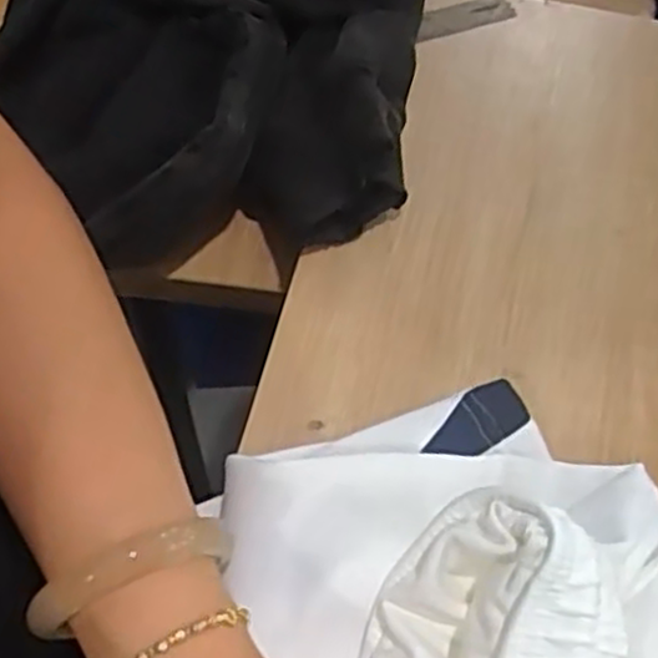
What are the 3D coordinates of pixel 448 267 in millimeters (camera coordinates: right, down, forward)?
(62, -32, 452)

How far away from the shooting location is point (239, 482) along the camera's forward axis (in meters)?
0.349

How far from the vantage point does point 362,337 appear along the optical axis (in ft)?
1.425

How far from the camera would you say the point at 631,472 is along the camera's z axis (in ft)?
1.226

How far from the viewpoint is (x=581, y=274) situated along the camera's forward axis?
448mm

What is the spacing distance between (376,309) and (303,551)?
0.142 m

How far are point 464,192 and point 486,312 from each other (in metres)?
0.077

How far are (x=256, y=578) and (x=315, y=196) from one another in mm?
194

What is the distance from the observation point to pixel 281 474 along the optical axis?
0.348 metres

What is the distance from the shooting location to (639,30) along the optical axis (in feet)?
1.770

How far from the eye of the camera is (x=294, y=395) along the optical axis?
413 mm

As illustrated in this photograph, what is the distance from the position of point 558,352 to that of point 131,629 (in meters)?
0.240

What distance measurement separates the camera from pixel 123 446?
12.01 inches

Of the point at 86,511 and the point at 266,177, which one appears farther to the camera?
the point at 266,177

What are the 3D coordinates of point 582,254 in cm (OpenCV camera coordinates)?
(13.4, -3.9, 45.6)

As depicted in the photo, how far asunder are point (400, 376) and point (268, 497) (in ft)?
0.351

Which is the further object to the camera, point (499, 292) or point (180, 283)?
point (180, 283)

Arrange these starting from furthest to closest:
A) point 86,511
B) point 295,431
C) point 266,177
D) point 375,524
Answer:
point 266,177 → point 295,431 → point 375,524 → point 86,511

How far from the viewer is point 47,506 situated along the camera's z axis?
0.973ft

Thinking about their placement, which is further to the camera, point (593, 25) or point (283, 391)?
point (593, 25)

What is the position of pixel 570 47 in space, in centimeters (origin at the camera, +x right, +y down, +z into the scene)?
(15.2, -17.7, 53.1)

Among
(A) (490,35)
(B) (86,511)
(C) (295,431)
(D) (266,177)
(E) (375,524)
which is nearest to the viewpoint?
(B) (86,511)

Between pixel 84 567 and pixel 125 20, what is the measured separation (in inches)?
12.88
